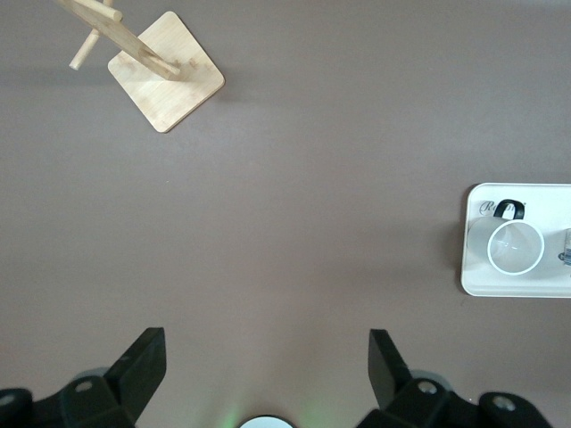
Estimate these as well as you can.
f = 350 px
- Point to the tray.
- (473, 281)
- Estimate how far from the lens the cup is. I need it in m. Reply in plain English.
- The estimated depth of the cup from the camera is 0.657 m.
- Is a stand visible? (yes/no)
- yes
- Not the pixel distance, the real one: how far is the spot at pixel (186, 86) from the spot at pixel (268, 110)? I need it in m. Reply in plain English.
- The direct distance between the spot at pixel (186, 86) and the spot at pixel (268, 110) works out to 0.156 m.
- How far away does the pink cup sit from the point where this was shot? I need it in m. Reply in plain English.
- I'd need a view that shows the pink cup, and this one doesn't.
